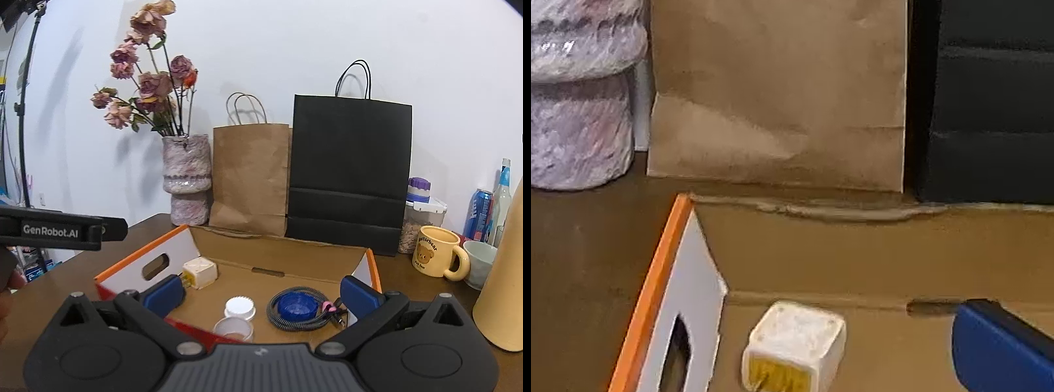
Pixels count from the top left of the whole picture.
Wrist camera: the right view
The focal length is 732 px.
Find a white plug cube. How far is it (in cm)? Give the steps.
Position in the image: (791, 351)
Opposite edges: (746, 345), (838, 365)
Span in pixels = √((838 − 746)² + (365 − 345)²) = 94 px
Physical span ≈ 4.6 cm
Depth = focal length × physical span / span in pixels = 732 × 4.6 / 94 = 35.8 cm
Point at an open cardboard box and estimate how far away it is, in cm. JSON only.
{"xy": [696, 286], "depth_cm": 37.4}
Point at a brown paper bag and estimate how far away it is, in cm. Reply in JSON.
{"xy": [775, 21], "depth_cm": 55.7}
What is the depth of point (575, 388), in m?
0.355
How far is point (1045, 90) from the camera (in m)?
0.508
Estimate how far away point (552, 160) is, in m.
0.563
